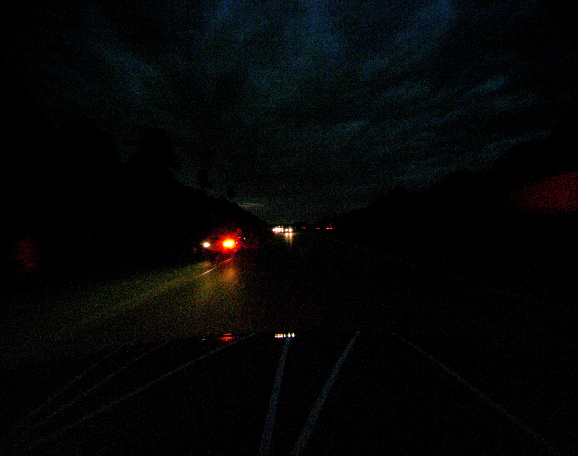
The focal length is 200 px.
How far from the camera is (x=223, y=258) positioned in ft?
38.9

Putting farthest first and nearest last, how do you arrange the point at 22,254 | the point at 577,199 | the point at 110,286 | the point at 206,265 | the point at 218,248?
the point at 577,199
the point at 22,254
the point at 218,248
the point at 206,265
the point at 110,286

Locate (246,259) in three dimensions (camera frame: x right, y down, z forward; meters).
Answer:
(-2.40, 1.60, 11.11)

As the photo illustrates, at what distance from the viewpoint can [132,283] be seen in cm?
663

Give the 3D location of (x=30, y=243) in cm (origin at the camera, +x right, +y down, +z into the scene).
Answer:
(-2044, 103, 1601)

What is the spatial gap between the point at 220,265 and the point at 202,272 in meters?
1.30

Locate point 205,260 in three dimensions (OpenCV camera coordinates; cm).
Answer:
(-465, 167, 1116)

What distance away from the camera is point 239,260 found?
10.8 metres

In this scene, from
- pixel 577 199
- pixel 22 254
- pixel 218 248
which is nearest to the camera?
pixel 218 248

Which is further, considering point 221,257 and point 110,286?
point 221,257

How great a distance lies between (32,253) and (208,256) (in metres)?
13.4

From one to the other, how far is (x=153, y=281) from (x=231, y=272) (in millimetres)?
2553

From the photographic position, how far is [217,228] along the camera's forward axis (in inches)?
2415

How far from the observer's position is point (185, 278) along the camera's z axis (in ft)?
23.6

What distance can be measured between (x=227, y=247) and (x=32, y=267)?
10.1m

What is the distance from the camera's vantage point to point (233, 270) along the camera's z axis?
8.38 metres

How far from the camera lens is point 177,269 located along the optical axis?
879cm

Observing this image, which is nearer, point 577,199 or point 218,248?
point 218,248

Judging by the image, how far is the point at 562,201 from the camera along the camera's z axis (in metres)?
32.2

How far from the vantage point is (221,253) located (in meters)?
11.8

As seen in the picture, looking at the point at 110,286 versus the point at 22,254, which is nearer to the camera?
the point at 110,286

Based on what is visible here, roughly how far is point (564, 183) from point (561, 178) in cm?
633

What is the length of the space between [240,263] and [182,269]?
8.27ft
